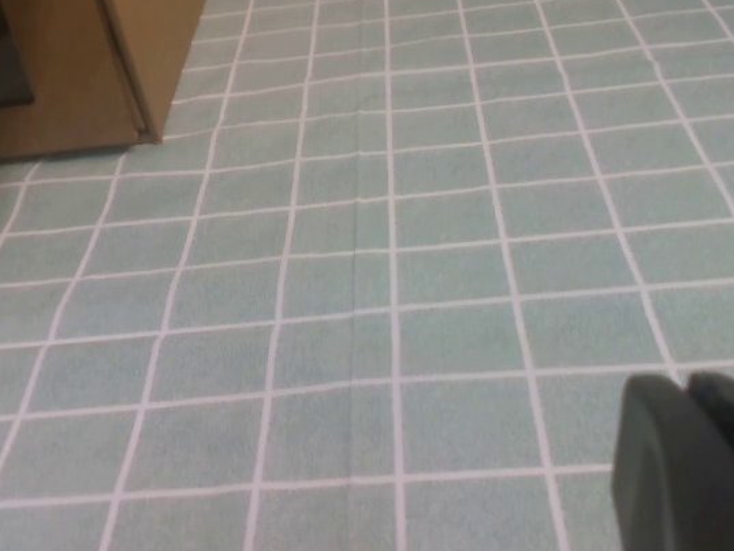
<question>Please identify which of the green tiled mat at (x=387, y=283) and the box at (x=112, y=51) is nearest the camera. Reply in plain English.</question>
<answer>The green tiled mat is closer.</answer>
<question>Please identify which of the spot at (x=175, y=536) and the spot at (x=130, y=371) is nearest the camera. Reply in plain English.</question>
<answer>The spot at (x=175, y=536) is closer.</answer>
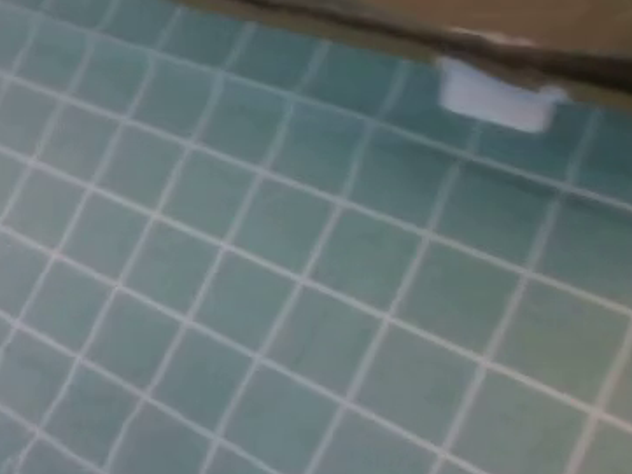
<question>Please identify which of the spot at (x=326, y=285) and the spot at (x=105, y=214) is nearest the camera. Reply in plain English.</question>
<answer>The spot at (x=326, y=285) is closer.</answer>
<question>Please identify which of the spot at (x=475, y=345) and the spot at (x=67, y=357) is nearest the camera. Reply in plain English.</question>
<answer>The spot at (x=475, y=345) is closer.</answer>
